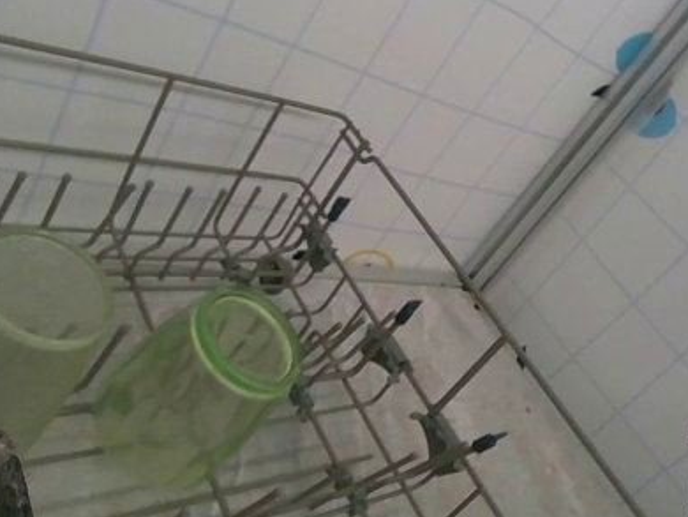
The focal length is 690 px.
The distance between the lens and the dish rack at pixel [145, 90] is 19 inches.
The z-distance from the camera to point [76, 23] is 17 inches.
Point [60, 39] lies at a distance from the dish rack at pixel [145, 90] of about 3 inches.
